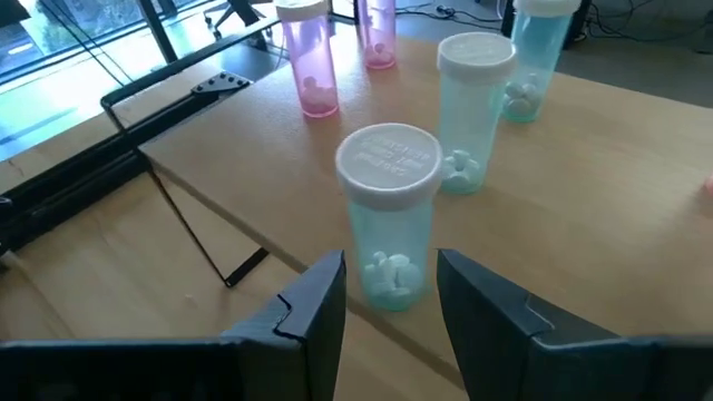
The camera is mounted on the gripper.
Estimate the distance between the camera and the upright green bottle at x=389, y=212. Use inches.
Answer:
~4 in
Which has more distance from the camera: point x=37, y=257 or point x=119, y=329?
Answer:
Point x=37, y=257
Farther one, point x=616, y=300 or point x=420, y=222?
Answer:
Point x=616, y=300
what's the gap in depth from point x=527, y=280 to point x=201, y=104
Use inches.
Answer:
~14 in
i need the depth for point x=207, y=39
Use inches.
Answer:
~111 in
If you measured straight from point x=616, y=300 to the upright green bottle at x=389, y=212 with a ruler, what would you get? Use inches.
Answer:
~4 in
